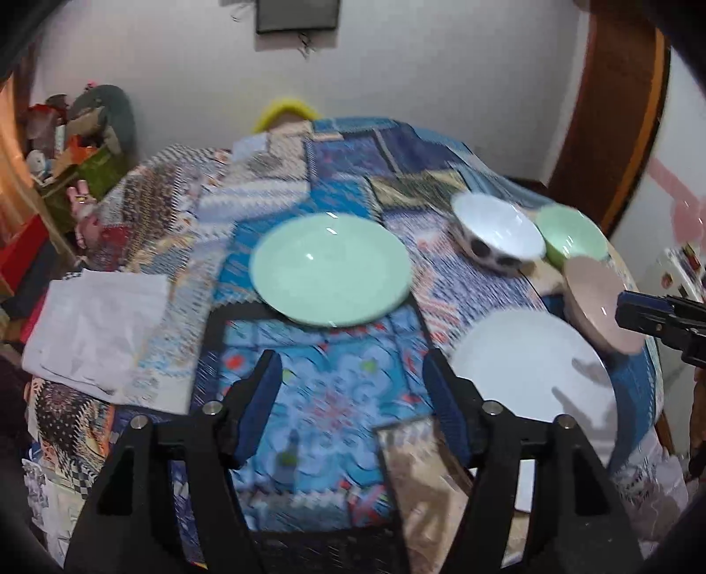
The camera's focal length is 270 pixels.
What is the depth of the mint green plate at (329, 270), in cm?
30.7
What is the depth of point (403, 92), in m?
1.252
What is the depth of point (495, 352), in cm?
22.2
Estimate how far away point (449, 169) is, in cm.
57.4
